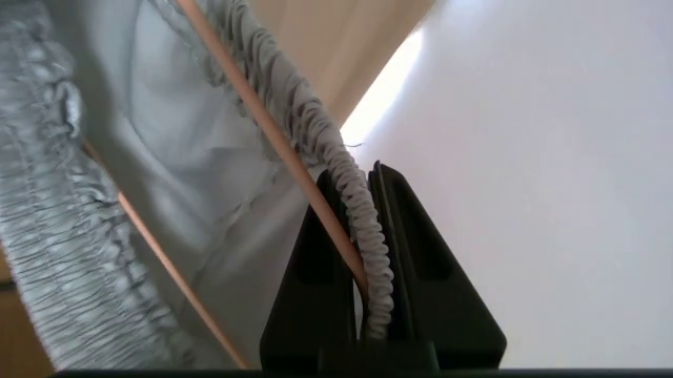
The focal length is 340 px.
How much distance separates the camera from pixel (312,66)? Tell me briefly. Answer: Estimated at 117.8 cm.
